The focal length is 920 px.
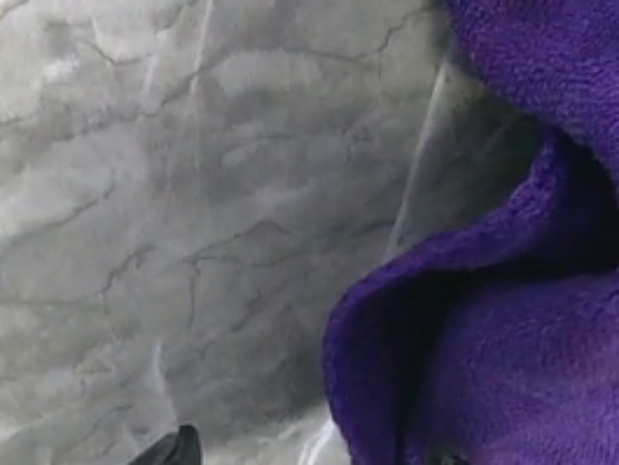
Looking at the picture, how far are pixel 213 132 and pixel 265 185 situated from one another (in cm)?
1.2

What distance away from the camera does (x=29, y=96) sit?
12.6 cm

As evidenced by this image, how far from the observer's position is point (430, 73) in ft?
0.494

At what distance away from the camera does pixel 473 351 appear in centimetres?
14.4

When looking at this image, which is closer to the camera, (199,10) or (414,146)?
(199,10)

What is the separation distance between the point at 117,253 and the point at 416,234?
0.053 metres

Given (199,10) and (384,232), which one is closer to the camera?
(199,10)

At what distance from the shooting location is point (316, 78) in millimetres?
142

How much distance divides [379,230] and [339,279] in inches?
0.43

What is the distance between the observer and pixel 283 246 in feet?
0.497

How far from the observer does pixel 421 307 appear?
0.157 metres

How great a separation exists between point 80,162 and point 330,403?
0.056 m

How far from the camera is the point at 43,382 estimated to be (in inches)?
5.61

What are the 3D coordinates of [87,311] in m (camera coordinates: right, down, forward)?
(-0.034, 0.012, 0.141)

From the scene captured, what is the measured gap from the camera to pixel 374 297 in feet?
0.495

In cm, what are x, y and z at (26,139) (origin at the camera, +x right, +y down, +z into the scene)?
(-3.8, -1.2, 12.8)

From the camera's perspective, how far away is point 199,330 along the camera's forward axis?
5.94 inches

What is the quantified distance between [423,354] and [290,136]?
44mm

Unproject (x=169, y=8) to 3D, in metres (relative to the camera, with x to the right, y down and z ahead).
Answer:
(-0.019, -0.030, 0.130)

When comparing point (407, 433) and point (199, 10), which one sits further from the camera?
point (407, 433)

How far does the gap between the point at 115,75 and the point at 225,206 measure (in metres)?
0.026
